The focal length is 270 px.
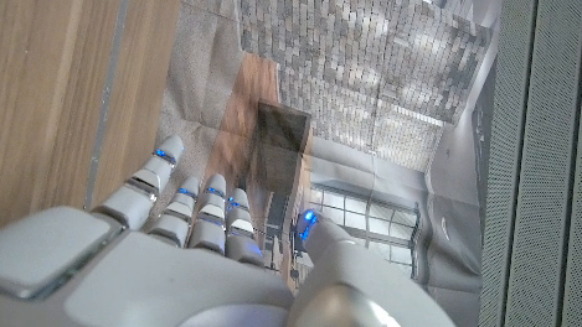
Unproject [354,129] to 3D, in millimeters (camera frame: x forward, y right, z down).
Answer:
(665, 142, -71)

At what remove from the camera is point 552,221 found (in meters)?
1.244

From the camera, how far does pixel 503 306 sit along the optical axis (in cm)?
133.8

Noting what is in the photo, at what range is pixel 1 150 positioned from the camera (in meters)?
0.130

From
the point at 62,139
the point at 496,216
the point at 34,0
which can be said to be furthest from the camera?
the point at 496,216

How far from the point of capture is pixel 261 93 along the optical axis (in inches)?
23.34

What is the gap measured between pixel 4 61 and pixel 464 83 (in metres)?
0.897

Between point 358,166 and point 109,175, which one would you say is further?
point 358,166

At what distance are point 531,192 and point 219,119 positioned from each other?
1427 mm

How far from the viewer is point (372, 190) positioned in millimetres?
652

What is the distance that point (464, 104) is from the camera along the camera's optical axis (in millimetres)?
780

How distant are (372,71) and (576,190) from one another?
107.5 cm

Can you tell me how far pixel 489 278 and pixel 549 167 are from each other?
1.703 feet

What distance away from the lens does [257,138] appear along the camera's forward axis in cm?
58.4

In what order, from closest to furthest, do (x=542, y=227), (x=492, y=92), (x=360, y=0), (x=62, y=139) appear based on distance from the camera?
(x=62, y=139) < (x=360, y=0) < (x=492, y=92) < (x=542, y=227)

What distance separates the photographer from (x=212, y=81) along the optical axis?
0.564 meters

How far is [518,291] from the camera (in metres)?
1.296

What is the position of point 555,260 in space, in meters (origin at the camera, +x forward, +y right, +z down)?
(1.211, 1.041, 0.365)

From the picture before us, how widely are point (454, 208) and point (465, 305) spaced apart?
0.221 metres

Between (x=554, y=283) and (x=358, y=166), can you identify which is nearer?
(x=358, y=166)

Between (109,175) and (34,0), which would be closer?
(34,0)

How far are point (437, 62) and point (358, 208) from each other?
414 millimetres

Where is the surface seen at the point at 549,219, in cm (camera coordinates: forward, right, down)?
(125.4, 104.6, 22.1)
